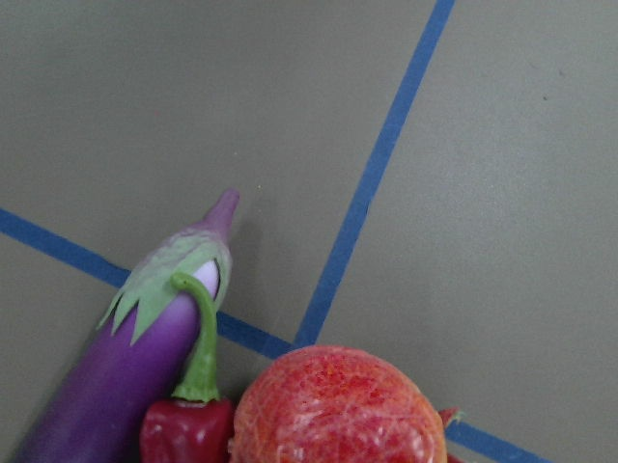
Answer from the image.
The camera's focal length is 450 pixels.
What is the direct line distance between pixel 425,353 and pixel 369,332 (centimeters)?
2.8

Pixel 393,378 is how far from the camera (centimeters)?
15.5

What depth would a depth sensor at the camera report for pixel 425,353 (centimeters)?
21.2

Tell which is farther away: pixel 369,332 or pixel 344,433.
pixel 369,332

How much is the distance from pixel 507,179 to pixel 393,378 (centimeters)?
13.7

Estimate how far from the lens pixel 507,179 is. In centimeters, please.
23.8

